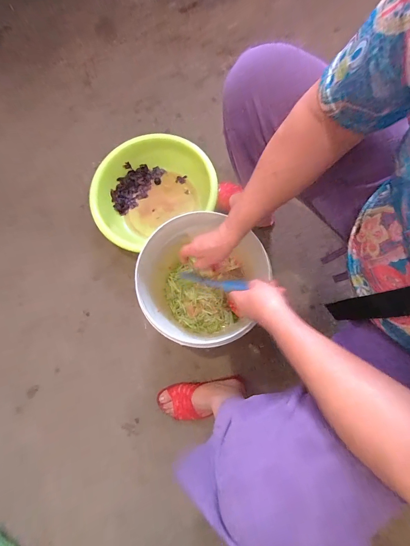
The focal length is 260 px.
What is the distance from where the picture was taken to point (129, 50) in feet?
3.083

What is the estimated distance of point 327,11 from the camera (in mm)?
912

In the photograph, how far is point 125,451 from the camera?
0.663 m

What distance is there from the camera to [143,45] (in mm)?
950

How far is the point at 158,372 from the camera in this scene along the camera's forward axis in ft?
2.401

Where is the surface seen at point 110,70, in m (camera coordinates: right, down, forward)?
(-0.330, -0.711, 0.926)

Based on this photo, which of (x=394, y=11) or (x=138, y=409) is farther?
(x=138, y=409)

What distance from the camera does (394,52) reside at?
0.212 meters

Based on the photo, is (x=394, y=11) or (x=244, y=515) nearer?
(x=394, y=11)

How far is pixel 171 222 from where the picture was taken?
531 mm

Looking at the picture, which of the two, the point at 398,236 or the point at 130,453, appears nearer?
the point at 398,236

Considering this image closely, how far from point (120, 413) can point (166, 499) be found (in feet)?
0.741

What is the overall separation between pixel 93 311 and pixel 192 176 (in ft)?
1.629

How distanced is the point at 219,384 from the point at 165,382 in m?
0.177

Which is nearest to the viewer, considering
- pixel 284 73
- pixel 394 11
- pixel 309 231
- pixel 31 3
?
pixel 394 11

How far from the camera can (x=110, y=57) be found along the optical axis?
0.931m

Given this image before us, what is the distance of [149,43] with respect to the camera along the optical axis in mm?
955

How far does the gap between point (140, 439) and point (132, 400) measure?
94 mm

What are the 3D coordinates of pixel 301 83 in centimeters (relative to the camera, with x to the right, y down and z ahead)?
(13.3, -26.2, 36.5)

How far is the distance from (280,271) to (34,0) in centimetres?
141.1

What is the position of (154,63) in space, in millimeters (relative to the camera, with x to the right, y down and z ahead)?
(-180, -738, 931)

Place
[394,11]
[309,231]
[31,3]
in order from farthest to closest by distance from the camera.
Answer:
[31,3] → [309,231] → [394,11]

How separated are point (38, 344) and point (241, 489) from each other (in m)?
0.724
